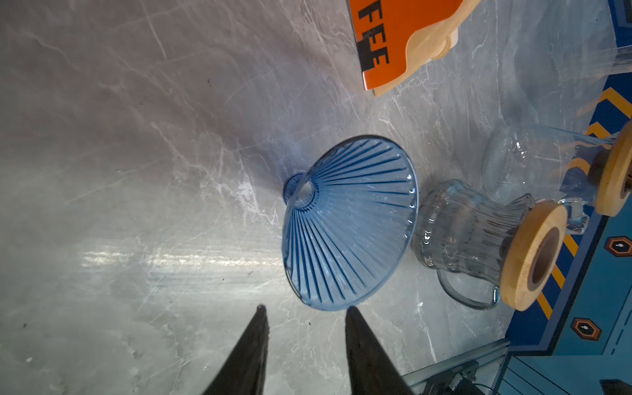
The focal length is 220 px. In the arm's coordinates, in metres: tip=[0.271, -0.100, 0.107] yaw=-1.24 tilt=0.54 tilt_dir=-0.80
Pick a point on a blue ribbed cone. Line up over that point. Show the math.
Blue ribbed cone: at (332, 272)
Spot straight below the gripper: (247, 233)
Gap right in the image: about 0.037 m
Gap up in the image: about -0.007 m
Image right, in the arm's axes = (cos(yaw), sin(yaw)) = (cos(-1.24), sin(-1.24)) = (0.325, -0.946)
Image up, in the arm's axes = (-sin(yaw), cos(yaw)) = (0.946, 0.325)
Move = gap right * image right + gap up * image up = 0.037 * (0.325, -0.946) + (-0.007) * (0.946, 0.325) = (0.005, -0.037) m
New position = tip + move = (0.271, -0.100) + (0.005, -0.037) = (0.276, -0.137) m
Distance to move = sqrt(0.005^2 + (-0.037)^2) = 0.037 m
Lined up already (within 0.02 m)? 0.037 >= 0.02, so no
